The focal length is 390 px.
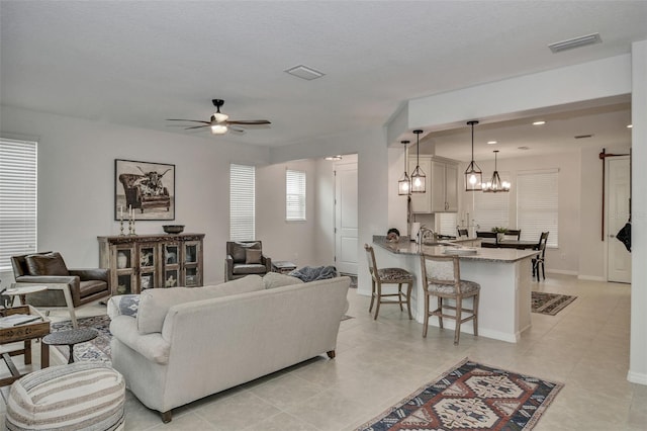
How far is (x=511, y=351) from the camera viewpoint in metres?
3.90

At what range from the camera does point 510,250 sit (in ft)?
17.2

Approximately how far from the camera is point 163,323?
8.49 ft

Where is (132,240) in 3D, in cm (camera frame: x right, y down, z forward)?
(-284, 37, 577)

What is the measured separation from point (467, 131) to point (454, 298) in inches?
133

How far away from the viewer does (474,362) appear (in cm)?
360

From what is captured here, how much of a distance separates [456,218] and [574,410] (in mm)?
7470

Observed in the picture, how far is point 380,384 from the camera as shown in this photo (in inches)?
123

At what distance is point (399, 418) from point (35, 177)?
5.58 meters

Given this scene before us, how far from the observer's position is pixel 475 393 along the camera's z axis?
2.99 metres

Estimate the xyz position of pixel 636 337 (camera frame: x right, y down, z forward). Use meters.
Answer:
(2.57, 1.00, 3.18)

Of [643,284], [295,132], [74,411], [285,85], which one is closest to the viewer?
[74,411]

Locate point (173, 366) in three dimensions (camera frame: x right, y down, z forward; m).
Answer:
(-0.98, 0.98, 2.52)

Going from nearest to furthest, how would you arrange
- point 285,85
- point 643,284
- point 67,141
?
point 643,284 → point 285,85 → point 67,141

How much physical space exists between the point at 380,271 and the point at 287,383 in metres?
2.43

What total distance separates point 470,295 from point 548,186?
6196mm

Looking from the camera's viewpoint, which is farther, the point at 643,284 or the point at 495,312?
the point at 495,312

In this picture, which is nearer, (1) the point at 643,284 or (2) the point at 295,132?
(1) the point at 643,284

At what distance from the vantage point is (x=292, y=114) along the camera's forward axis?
551 cm

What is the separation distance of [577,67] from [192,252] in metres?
5.81

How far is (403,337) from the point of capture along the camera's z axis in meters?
4.34

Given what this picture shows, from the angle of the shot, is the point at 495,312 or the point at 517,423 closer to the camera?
the point at 517,423

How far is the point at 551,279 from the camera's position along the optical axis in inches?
315
